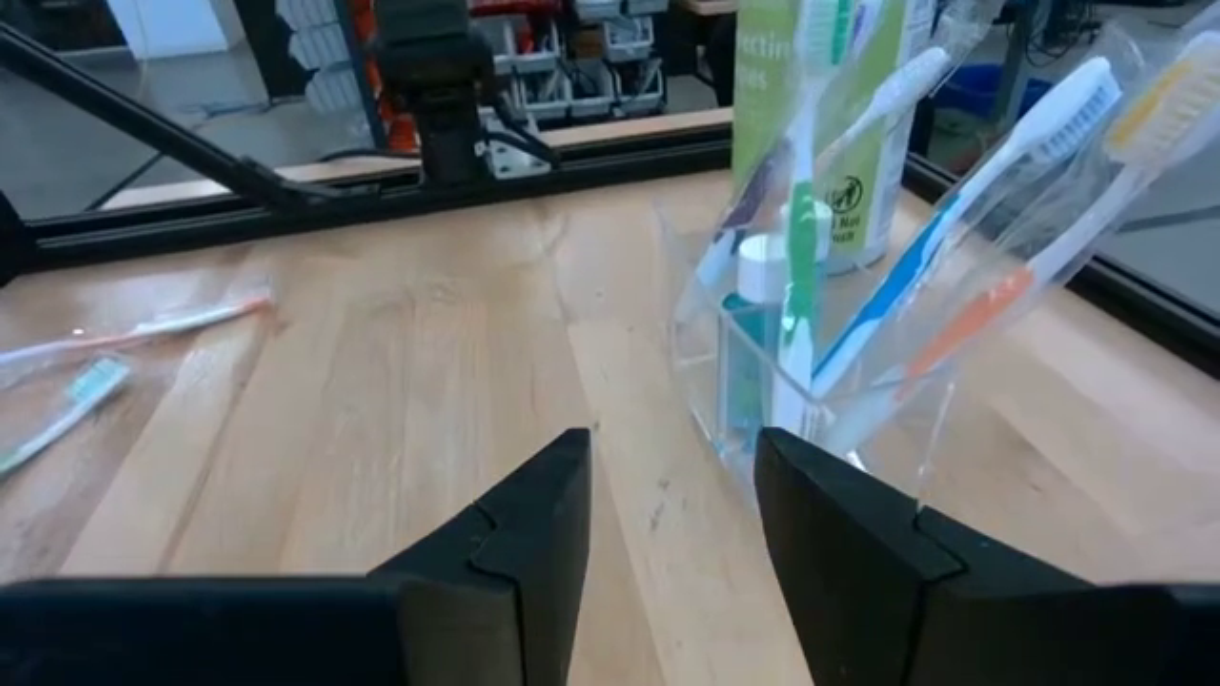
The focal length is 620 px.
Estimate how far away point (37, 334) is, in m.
0.417
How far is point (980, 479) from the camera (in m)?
0.263
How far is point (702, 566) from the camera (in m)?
0.239
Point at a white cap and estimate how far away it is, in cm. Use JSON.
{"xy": [765, 250], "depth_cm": 24.2}
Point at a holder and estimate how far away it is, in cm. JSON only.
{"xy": [731, 378], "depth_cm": 26.0}
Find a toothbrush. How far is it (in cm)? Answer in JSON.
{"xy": [1053, 130], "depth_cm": 20.0}
